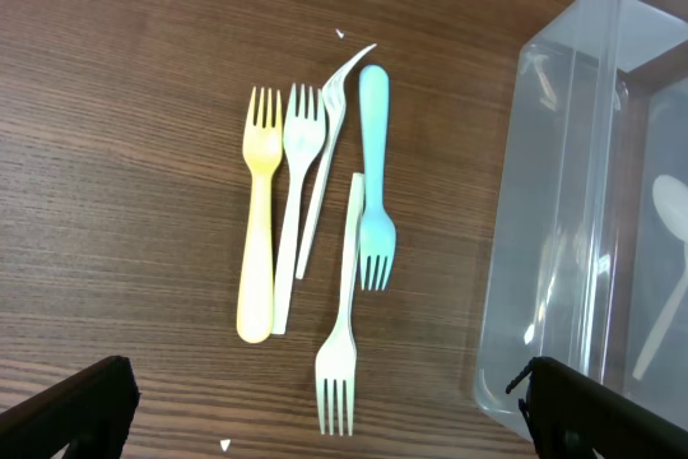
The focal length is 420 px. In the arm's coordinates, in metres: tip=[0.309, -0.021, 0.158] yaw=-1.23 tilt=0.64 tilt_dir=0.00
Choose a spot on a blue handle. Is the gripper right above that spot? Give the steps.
Blue handle: pixel (373, 88)
Spot straight below the gripper: (265, 320)
Offset right in the picture ≈ 0.070 m
Offset up in the picture ≈ 0.160 m
Picture right, in the arm's axes = (cos(yaw), sin(yaw)) = (cos(-1.23), sin(-1.23)) = (0.334, -0.942)
Picture up, in the arm's axes = (-sin(yaw), cos(yaw)) = (0.942, 0.334)
Move = offset right × picture right + offset up × picture up = 0.070 × (0.334, -0.942) + 0.160 × (0.942, 0.334) = (0.174, -0.012) m
New position = tip + move = (0.309, -0.021) + (0.174, -0.012) = (0.483, -0.033) m
Distance to move = √(0.174² + (-0.012)²) = 0.174 m
Lined up (within 0.02 m)? 0.174 ≥ 0.02, so no
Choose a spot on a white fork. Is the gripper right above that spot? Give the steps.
White fork: pixel (305, 123)
Spot straight below the gripper: (265, 320)
Offset right in the picture ≈ 0.020 m
Offset up in the picture ≈ 0.125 m
Picture right, in the arm's axes = (cos(yaw), sin(yaw)) = (cos(-1.23), sin(-1.23)) = (0.334, -0.942)
Picture up, in the arm's axes = (-sin(yaw), cos(yaw)) = (0.942, 0.334)
Move = offset right × picture right + offset up × picture up = 0.020 × (0.334, -0.942) + 0.125 × (0.942, 0.334) = (0.124, 0.023) m
New position = tip + move = (0.309, -0.021) + (0.124, 0.023) = (0.433, 0.002) m
Distance to move = √(0.124² + 0.023²) = 0.126 m
Lined up (within 0.02 m)? 0.126 ≥ 0.02, so no
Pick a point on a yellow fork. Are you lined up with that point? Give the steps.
Yellow fork: pixel (263, 128)
Spot straight below the gripper: (265, 320)
Offset right in the picture ≈ -0.006 m
Offset up in the picture ≈ 0.124 m
Picture right, in the arm's axes = (cos(yaw), sin(yaw)) = (cos(-1.23), sin(-1.23)) = (0.334, -0.942)
Picture up, in the arm's axes = (-sin(yaw), cos(yaw)) = (0.942, 0.334)
Move = offset right × picture right + offset up × picture up = -0.006 × (0.334, -0.942) + 0.124 × (0.942, 0.334) = (0.115, 0.047) m
New position = tip + move = (0.309, -0.021) + (0.115, 0.047) = (0.424, 0.026) m
Distance to move = √(0.115² + 0.047²) = 0.124 m
Lined up (within 0.02 m)? 0.124 ≥ 0.02, so no
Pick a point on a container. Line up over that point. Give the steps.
Container: pixel (626, 110)
Spot straight below the gripper: (265, 320)
Offset right in the picture ≈ 0.306 m
Offset up in the picture ≈ 0.176 m
Picture right, in the arm's axes = (cos(yaw), sin(yaw)) = (cos(-1.23), sin(-1.23)) = (0.334, -0.942)
Picture up, in the arm's axes = (-sin(yaw), cos(yaw)) = (0.942, 0.334)
Move = offset right × picture right + offset up × picture up = 0.306 × (0.334, -0.942) + 0.176 × (0.942, 0.334) = (0.268, -0.229) m
New position = tip + move = (0.309, -0.021) + (0.268, -0.229) = (0.577, -0.250) m
Distance to move = √(0.268² + (-0.229)²) = 0.353 m
Lined up to begin with (within 0.02 m)? 0.353 ≥ 0.02, so no
